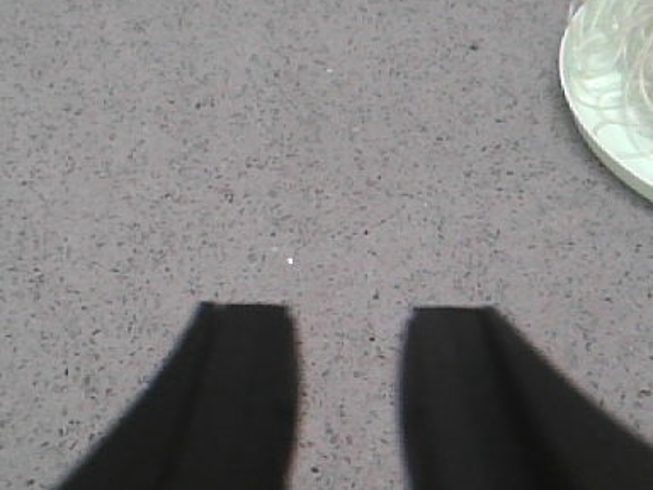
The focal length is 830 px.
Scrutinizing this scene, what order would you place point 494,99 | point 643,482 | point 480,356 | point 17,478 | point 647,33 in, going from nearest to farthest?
point 643,482
point 480,356
point 17,478
point 647,33
point 494,99

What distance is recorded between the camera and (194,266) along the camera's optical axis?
36.3 centimetres

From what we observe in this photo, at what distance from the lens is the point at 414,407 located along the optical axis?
0.10 meters

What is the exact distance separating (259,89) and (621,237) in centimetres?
19.2

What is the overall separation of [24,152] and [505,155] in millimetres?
232

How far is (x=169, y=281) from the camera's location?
14.13 inches

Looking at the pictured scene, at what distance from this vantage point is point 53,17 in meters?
0.47

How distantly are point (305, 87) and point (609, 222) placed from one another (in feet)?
0.54

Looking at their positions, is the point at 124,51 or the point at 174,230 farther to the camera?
the point at 124,51

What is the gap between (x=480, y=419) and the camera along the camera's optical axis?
0.305ft

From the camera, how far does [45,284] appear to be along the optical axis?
0.36 meters

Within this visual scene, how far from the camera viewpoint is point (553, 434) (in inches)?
3.30

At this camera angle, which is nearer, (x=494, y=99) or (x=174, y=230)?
(x=174, y=230)

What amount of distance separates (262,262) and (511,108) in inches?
5.86

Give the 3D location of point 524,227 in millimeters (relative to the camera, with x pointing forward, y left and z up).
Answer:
(365, -87, 8)

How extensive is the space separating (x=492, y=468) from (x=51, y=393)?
276 millimetres

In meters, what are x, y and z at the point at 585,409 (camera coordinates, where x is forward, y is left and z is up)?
(0.089, -0.027, -0.017)

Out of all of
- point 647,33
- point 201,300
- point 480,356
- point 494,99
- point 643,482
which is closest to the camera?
point 643,482

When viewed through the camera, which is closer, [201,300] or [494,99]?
[201,300]

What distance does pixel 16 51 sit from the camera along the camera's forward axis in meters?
0.45

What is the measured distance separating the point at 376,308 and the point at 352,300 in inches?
0.42

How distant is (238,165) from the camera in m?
0.40

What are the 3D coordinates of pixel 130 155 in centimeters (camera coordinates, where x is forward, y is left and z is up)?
(40.3, 9.5, 4.3)
